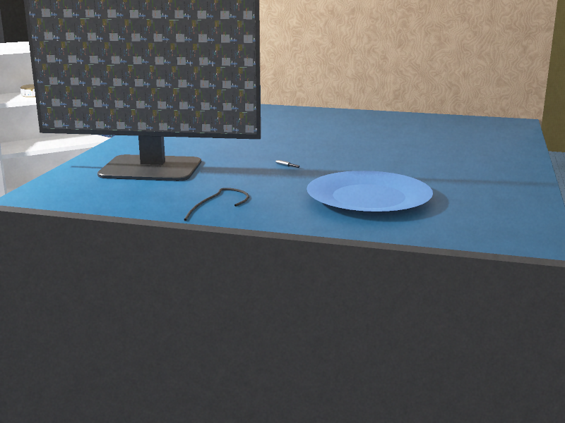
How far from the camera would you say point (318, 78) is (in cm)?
235.7

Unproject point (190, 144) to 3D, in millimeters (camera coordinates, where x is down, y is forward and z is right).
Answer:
(-182, 1960, -248)

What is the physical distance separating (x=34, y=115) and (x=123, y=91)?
129.6 cm

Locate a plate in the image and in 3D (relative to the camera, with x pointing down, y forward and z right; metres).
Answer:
(369, 191), at (-0.044, 1.581, 0.190)

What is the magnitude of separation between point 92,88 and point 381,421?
1.07 metres

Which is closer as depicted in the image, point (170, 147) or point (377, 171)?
point (377, 171)

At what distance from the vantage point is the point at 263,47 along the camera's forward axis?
236.7 cm

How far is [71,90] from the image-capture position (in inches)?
66.79

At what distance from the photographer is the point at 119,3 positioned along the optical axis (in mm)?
1613

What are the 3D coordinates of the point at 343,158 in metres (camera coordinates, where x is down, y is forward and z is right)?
(-0.132, 1.828, 0.154)

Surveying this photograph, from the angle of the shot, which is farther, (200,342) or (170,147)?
(170,147)

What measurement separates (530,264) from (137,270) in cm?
51.7

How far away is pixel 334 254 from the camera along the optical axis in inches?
36.42

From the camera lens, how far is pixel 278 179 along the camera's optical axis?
167.3cm

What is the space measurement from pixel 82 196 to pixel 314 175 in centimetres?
52.7

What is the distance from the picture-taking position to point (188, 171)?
1.70 meters

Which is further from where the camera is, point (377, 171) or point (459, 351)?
point (377, 171)

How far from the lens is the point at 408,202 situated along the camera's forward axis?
1497 millimetres
